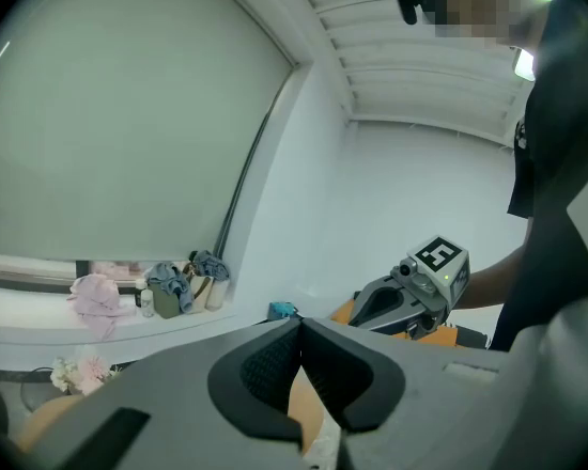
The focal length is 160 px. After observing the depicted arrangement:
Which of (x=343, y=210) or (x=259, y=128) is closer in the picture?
(x=259, y=128)

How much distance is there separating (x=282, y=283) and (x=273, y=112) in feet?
5.43

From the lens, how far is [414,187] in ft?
4.97

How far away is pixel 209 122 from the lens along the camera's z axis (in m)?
0.91

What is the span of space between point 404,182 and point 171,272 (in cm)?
226.4

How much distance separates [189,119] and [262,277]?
1302mm

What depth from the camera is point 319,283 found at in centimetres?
193.2

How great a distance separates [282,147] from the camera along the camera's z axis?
45.78 inches

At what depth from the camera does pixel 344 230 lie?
6.116 feet

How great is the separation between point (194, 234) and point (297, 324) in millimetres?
1224

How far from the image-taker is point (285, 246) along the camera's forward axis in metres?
1.53

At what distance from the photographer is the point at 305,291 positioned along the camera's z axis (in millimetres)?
1998

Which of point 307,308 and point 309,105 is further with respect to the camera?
point 307,308

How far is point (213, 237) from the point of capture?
1.22m

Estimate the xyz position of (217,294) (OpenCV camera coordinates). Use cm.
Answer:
(-52.3, 40.4, 101.6)

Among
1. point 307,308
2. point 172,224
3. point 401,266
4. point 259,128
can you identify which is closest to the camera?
point 401,266

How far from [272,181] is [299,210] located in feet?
1.56

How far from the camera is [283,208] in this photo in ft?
4.50

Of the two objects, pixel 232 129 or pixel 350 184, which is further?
pixel 350 184

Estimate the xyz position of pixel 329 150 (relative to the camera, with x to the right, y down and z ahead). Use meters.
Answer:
(0.411, -0.996, 1.731)

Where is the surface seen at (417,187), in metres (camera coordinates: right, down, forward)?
(1.381, -0.541, 1.498)

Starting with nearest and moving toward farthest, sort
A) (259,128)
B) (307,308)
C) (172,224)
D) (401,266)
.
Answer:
(401,266)
(172,224)
(259,128)
(307,308)

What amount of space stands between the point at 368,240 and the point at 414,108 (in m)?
1.88
